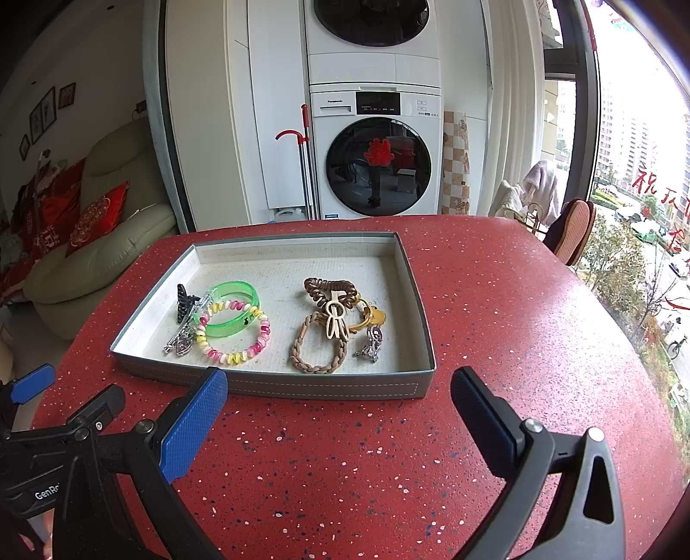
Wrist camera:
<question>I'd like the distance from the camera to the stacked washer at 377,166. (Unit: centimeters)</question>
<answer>111.8</answer>
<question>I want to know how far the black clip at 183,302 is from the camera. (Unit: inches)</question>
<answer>10.2</answer>
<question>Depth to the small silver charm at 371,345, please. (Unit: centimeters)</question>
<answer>21.5</answer>
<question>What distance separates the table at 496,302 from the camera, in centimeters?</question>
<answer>26.4</answer>
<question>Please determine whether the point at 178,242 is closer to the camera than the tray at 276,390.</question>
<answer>Nope</answer>
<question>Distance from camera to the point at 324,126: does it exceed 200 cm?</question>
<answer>Nope</answer>
